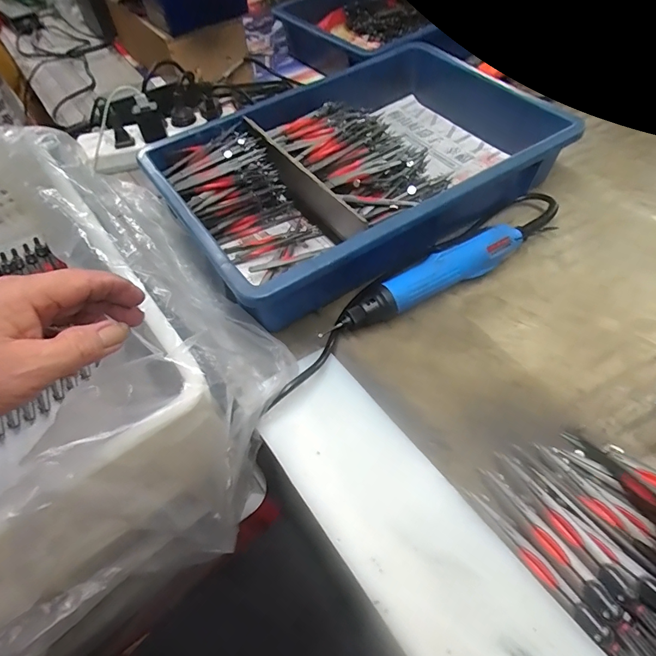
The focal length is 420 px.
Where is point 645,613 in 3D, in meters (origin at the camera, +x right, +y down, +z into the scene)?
(0.187, 0.168, 0.249)

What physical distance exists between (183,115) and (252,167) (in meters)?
0.221

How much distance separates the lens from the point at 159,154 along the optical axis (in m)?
0.492

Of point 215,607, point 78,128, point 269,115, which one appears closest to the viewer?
point 215,607

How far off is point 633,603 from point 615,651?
0.030 metres

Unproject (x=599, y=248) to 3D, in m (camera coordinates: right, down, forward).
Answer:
(0.294, -0.086, 0.459)

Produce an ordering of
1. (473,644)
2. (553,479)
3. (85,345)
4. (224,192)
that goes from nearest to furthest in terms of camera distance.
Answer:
(85,345) → (473,644) → (553,479) → (224,192)

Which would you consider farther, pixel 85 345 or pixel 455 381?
pixel 455 381

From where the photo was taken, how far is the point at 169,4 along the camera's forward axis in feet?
1.957

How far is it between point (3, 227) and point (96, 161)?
0.148m

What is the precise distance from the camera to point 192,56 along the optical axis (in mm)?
649

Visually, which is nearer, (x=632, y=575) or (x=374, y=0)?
(x=632, y=575)

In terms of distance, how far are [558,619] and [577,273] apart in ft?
1.055

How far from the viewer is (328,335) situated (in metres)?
0.397

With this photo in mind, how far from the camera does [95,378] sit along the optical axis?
39.1 centimetres

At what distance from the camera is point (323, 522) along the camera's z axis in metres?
0.304

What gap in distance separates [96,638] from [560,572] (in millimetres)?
378

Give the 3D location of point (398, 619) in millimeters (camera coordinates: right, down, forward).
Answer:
(44, 185, 269)

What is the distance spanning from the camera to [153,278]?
1.090ft

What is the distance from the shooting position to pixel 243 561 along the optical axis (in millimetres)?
400

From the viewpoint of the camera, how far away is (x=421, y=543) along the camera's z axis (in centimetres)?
29.4

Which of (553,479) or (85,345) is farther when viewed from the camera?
(553,479)

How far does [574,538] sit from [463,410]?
0.116 meters
